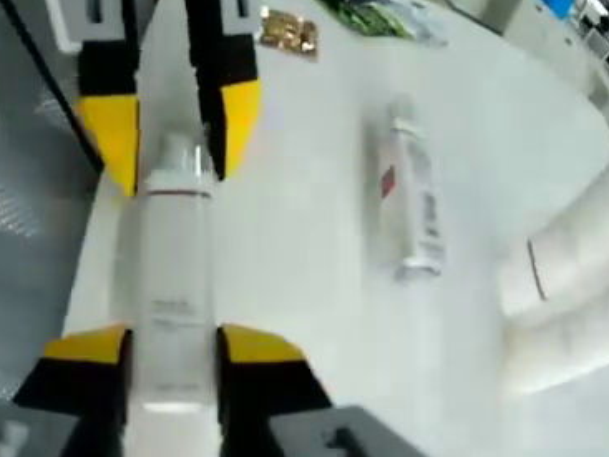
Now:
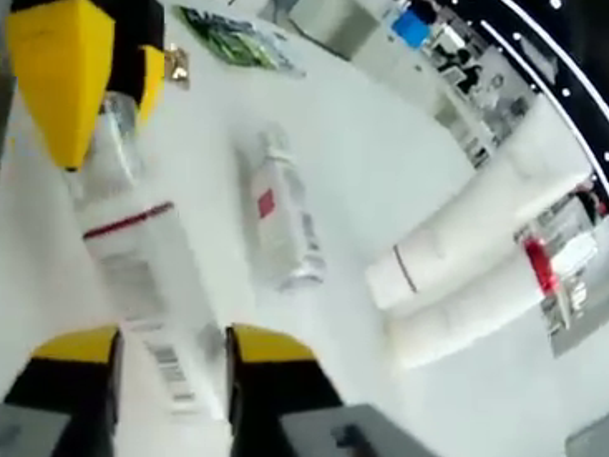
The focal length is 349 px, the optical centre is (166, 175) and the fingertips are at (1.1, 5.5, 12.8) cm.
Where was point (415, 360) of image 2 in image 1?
[533, 384]
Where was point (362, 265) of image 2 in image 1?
[493, 260]
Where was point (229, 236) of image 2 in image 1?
[347, 215]
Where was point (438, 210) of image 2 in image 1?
[576, 199]
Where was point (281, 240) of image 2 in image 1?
[398, 222]
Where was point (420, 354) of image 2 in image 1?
[539, 377]
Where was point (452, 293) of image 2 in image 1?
[580, 305]
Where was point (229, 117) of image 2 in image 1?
[359, 88]
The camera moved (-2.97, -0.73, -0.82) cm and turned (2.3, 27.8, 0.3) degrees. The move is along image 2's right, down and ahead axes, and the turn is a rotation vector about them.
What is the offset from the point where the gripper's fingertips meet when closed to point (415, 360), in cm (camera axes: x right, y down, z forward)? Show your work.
Same point in image 1: (533, 384)
Lens distortion: too large to triangulate
Depth ≈ 17.3 cm
Right of the camera ≈ 17.6 cm
Down from the camera ≈ 13.1 cm
From the fingertips = (right, down, depth) − fingertips = (17.6, 13.1, 17.3) − (1.1, 5.5, 12.8) = (16.5, 7.6, 4.5) cm
Would closing now pinch that exact spot? no
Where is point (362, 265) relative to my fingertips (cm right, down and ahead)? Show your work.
Same point in image 1: (493, 260)
Lens distortion: too large to triangulate
Depth ≈ 23.6 cm
Right of the camera ≈ 15.4 cm
Down from the camera ≈ 7.0 cm
From the fingertips = (right, down, depth) − fingertips = (15.4, 7.0, 23.6) − (1.1, 5.5, 12.8) = (14.3, 1.5, 10.8) cm
Would closing now pinch that exact spot? no
